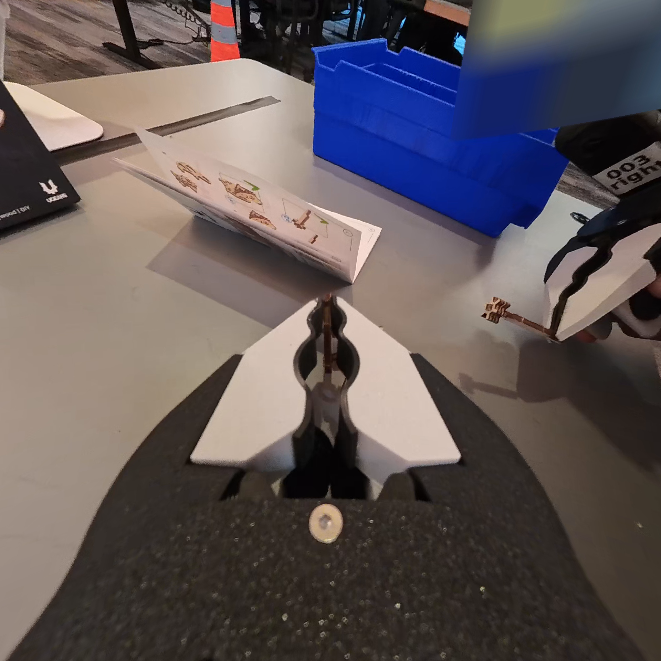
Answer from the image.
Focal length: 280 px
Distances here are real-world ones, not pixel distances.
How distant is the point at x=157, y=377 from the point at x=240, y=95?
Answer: 19.7 inches
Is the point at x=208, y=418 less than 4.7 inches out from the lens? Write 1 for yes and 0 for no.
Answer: 1
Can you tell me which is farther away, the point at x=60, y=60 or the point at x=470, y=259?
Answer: The point at x=60, y=60
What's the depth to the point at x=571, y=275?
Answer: 8.0 inches
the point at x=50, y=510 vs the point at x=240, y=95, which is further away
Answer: The point at x=240, y=95
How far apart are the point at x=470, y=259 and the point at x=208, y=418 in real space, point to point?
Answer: 12.4 inches
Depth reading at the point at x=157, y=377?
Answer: 6.7 inches
